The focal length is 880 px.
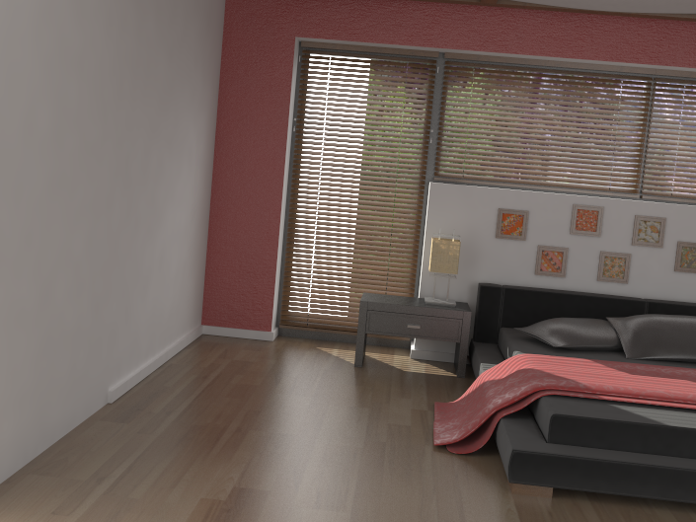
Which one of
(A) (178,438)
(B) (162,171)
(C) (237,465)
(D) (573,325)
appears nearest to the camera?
(C) (237,465)

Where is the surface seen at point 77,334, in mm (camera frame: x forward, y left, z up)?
(3786, 1170, -316)

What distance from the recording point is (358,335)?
554 centimetres

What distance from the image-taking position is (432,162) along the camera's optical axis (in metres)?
6.14

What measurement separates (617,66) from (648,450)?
10.5 feet

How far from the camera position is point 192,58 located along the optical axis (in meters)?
5.21

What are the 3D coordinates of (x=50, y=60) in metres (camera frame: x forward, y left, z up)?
(3.23, 1.10, 0.74)

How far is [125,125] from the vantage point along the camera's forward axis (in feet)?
13.6

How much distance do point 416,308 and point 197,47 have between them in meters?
2.10

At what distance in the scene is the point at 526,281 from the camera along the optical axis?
19.3ft

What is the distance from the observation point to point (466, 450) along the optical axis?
3.99 m

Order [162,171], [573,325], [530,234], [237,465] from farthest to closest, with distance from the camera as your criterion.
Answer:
[530,234], [573,325], [162,171], [237,465]

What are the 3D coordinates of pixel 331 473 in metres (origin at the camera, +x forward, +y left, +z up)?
(3.59, 0.07, -0.87)

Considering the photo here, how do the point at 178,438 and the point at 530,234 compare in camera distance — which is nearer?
the point at 178,438

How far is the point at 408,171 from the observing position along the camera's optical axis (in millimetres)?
6137

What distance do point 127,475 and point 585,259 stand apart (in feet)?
11.7

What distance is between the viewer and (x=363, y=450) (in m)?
3.92

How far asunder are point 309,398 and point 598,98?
3.01 metres

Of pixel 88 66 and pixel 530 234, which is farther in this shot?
pixel 530 234

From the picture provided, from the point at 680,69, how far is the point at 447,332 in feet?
7.85

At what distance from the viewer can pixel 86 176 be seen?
370cm

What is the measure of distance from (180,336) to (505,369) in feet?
7.07

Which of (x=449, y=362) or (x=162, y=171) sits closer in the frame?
(x=162, y=171)
